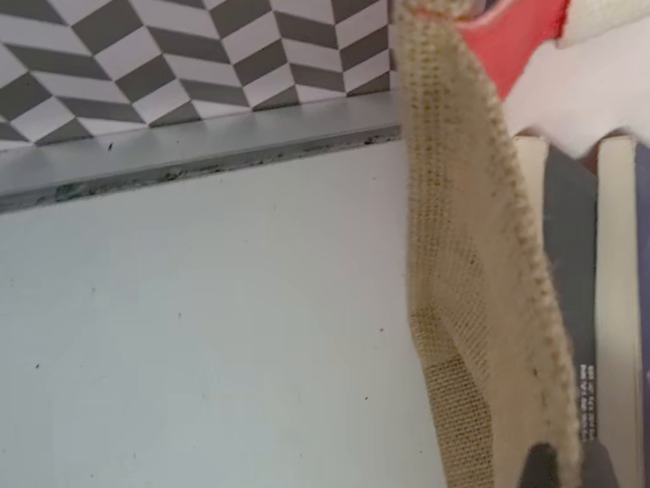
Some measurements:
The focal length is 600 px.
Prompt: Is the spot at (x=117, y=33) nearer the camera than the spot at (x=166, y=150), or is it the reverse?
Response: the spot at (x=117, y=33)

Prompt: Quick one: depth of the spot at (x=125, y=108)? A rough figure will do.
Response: about 34 cm

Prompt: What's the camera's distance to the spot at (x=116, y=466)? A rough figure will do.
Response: about 32 cm

